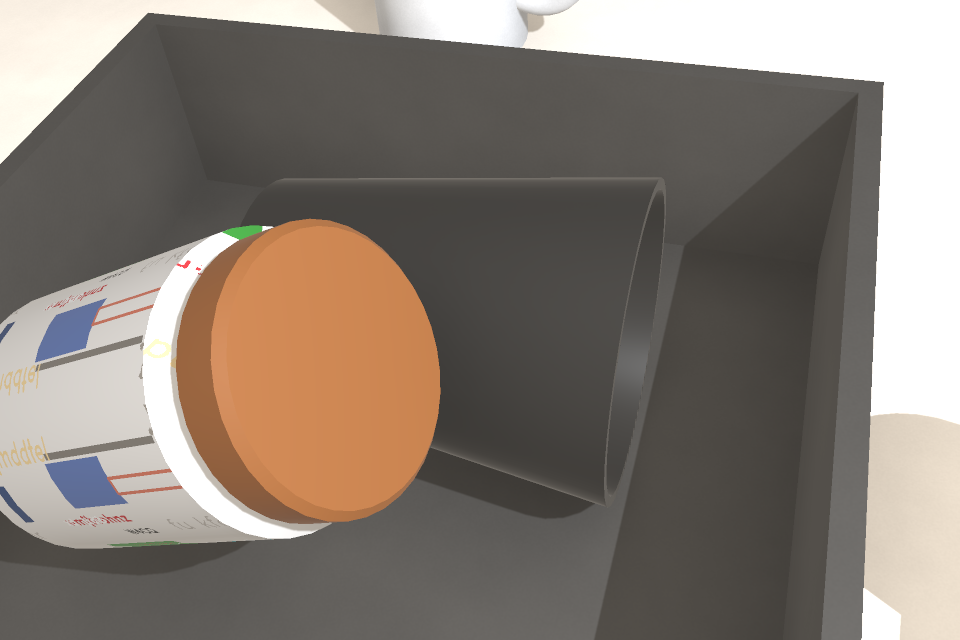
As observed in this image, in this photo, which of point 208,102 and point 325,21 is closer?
point 208,102

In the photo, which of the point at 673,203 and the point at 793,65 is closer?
the point at 673,203

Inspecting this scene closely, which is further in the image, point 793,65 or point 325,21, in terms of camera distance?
point 325,21

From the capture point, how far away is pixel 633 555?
0.286 meters

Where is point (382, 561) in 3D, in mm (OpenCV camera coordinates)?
(-28, 69, 291)

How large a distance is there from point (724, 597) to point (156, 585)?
160 mm

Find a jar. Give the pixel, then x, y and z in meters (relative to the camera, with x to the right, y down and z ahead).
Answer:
(218, 393), at (-0.048, 0.013, 0.186)

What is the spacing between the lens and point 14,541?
0.304m

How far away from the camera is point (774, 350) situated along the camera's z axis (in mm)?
336

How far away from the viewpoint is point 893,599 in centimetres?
27.5

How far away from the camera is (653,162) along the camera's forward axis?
351 millimetres

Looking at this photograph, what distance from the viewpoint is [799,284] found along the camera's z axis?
35.6 cm

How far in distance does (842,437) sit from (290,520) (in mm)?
120

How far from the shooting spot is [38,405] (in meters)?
0.220

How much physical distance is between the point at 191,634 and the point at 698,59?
13.01 inches

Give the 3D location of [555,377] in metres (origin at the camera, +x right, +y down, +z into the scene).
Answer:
(0.018, 0.014, 0.243)

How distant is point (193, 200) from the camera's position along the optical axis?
41.3cm

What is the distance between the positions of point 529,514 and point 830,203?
0.488 feet
